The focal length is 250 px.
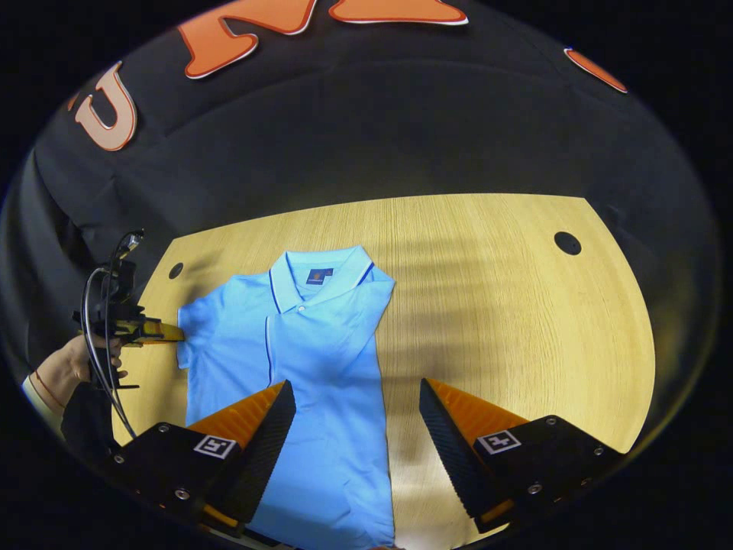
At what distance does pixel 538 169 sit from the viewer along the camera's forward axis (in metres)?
0.33

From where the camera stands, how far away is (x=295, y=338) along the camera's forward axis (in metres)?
0.31

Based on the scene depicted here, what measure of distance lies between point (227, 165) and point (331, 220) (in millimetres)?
239

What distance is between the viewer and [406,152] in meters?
0.35

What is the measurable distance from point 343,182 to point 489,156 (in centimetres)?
26.9

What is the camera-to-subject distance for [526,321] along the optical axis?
26.2 centimetres

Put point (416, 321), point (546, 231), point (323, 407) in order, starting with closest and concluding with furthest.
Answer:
point (323, 407), point (416, 321), point (546, 231)

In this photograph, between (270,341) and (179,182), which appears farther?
(179,182)

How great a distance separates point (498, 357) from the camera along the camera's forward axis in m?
0.24

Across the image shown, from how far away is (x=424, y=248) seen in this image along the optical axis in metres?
0.38

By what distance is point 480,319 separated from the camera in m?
0.28

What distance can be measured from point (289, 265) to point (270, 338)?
0.476 ft

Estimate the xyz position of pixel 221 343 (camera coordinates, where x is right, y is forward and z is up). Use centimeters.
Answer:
(-23.3, 33.0, -12.5)

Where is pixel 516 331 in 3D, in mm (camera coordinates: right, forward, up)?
(190, 258, -78)

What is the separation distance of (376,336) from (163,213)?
0.62 m

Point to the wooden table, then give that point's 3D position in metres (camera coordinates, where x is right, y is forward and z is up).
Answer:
(509, 305), at (0.190, 0.282, -0.045)

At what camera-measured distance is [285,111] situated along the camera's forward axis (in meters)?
0.26

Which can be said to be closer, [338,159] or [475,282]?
[475,282]
